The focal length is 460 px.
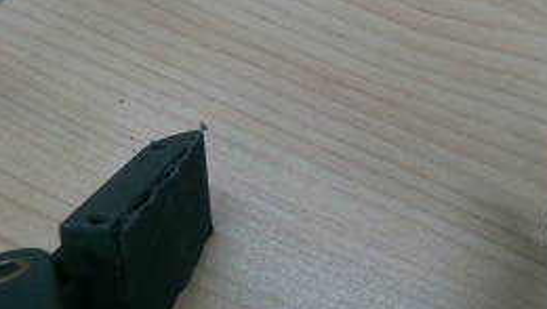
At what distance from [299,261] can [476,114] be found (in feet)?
0.207

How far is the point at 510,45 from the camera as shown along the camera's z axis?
0.431 ft

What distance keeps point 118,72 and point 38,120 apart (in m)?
0.023

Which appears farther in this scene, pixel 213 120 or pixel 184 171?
pixel 213 120

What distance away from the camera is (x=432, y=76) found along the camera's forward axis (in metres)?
0.126

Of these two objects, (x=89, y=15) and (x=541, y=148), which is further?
(x=89, y=15)

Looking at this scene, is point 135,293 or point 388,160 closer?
point 135,293

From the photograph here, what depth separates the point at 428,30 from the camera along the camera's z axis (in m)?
0.135

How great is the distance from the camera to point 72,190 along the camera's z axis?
0.372 feet

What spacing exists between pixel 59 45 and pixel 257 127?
61mm

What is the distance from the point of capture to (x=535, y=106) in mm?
121

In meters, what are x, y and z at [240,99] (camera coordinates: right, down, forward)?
(-0.008, -0.015, 0.124)

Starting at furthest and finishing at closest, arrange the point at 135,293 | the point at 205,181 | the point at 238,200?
the point at 238,200, the point at 205,181, the point at 135,293

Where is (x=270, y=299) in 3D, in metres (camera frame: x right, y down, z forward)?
(0.000, 0.031, 0.100)

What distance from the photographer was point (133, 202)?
67 mm

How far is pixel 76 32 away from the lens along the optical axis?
0.447 ft

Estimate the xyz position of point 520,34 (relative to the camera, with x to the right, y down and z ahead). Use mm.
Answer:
(78, -38, 134)

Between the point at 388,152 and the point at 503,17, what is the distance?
66 mm

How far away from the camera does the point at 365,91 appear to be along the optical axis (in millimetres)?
124

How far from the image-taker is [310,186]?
0.367 ft

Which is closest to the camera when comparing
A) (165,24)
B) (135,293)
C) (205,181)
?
(135,293)

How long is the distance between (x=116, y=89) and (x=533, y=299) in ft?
0.376
